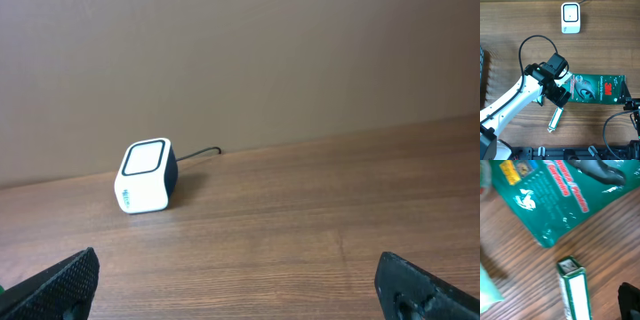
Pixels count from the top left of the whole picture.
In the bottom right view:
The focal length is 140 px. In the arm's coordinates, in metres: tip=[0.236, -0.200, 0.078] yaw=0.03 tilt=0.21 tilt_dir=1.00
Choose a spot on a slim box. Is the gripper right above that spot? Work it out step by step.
Slim box: pixel (574, 290)
Spot straight below the gripper: (536, 247)
Error right in the image ≈ 0.043 m
Error up in the image ≈ -0.045 m
Image right, in the arm's axes = (cos(yaw), sin(yaw)) = (cos(0.03), sin(0.03)) = (1.000, 0.030)
Image up, in the arm's axes = (-sin(yaw), cos(yaw)) = (-0.030, 1.000)
Move = error right · image right + error up · image up = 0.043 · (1.000, 0.030) + (-0.045) · (-0.030, 1.000) = (0.044, -0.044) m
New position = tip + move = (0.236, -0.200) + (0.044, -0.044) = (0.280, -0.244) m
Distance to move = √(0.044² + (-0.044)²) = 0.062 m
Lined up (within 0.02 m)? 0.062 ≥ 0.02, so no
